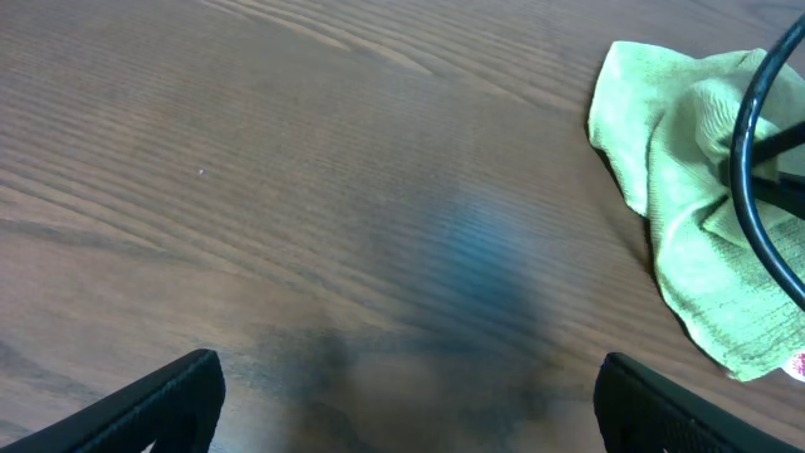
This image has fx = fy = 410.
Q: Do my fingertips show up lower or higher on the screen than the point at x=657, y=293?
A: lower
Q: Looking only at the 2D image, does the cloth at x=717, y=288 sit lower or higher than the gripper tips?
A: higher
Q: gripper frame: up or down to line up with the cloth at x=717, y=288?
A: down
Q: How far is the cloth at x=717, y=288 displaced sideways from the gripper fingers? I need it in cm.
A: right by 17.8 centimeters
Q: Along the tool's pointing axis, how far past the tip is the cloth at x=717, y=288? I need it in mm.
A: 121 millimeters
